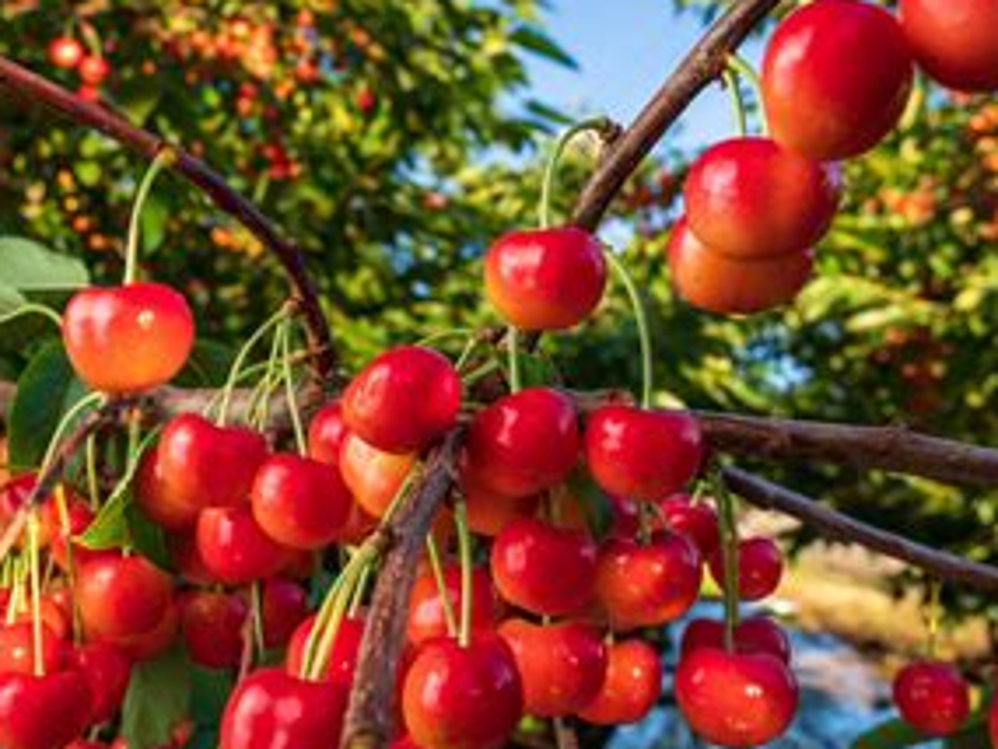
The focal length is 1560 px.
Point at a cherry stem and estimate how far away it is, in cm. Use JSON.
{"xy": [726, 554], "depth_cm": 28.6}
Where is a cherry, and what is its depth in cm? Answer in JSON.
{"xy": [982, 5], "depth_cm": 21.5}
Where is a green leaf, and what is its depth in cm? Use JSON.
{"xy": [155, 701], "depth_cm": 35.0}
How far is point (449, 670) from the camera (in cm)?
23.0
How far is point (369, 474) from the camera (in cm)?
27.2
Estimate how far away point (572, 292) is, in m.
0.270
